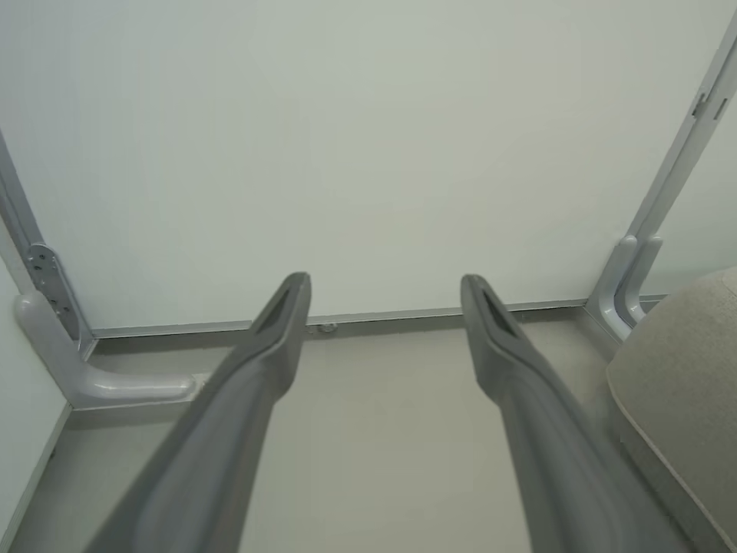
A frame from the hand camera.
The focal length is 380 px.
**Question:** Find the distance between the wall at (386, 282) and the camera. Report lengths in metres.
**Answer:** 0.646 metres

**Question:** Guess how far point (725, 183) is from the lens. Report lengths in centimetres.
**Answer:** 66.4 centimetres

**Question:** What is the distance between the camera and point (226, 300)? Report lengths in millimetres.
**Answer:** 604 millimetres

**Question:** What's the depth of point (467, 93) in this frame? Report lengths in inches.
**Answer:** 18.9 inches

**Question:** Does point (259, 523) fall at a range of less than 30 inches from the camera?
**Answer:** Yes

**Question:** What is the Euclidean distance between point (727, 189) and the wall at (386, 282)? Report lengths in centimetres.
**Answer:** 67.9 centimetres

